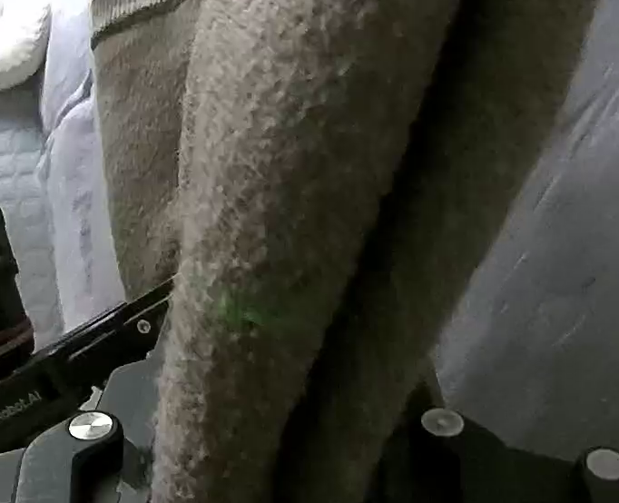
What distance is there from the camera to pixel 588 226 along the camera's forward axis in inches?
6.26

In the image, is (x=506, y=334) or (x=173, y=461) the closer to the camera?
(x=173, y=461)

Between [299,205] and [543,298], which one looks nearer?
[299,205]

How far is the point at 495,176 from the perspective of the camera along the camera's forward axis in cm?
6.6

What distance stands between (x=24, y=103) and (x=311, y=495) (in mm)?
1605

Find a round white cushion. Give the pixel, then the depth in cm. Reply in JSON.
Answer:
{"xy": [0, 26], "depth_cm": 127.1}

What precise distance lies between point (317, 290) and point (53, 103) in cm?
136.2

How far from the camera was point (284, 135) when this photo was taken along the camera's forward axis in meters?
0.061

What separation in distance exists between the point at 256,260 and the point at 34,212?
59.80 inches

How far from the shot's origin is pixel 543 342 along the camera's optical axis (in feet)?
0.583

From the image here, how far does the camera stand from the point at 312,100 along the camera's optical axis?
6.0 cm

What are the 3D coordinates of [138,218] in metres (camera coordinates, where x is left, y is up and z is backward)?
(0.060, 0.011, -0.189)

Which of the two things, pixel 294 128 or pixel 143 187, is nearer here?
pixel 294 128

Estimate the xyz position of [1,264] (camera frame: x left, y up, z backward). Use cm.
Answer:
(14.0, -0.9, -22.8)

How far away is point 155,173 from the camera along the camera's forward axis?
186 mm

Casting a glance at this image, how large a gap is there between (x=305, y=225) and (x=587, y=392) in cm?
14.5

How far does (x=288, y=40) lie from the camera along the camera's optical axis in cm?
6.1

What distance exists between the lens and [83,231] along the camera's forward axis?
97.9 centimetres

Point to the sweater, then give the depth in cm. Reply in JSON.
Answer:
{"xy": [331, 105], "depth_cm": 6.0}
